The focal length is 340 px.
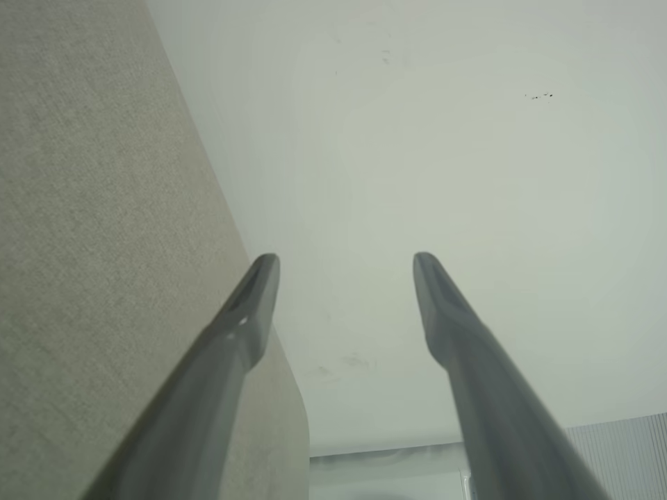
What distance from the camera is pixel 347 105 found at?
0.543m

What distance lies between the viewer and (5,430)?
0.151 meters

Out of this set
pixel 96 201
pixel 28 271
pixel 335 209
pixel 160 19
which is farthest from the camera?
pixel 335 209

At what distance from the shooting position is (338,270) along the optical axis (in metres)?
0.741

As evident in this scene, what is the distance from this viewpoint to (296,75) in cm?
51.6

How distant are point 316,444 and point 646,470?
1.064 meters

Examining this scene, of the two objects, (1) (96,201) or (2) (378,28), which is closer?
(1) (96,201)

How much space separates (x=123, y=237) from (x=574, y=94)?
66.4 cm

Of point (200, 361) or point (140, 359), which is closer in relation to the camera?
point (200, 361)

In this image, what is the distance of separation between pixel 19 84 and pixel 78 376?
0.508 feet

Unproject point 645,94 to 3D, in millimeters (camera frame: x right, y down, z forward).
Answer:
(529, -266, 515)

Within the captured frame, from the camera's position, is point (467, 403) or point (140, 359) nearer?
point (467, 403)

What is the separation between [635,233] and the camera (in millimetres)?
689

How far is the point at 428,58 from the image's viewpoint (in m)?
0.503

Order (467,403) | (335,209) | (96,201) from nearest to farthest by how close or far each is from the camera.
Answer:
(467,403) → (96,201) → (335,209)

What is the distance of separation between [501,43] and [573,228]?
41.9cm

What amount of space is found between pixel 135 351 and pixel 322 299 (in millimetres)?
571

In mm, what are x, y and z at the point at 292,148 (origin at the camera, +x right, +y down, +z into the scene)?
(-71, -174, 582)

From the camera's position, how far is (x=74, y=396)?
0.609 feet

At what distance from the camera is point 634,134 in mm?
558

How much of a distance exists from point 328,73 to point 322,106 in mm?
50

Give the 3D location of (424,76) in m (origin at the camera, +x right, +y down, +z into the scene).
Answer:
(0.143, -0.274, 0.517)

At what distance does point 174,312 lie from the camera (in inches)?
11.05
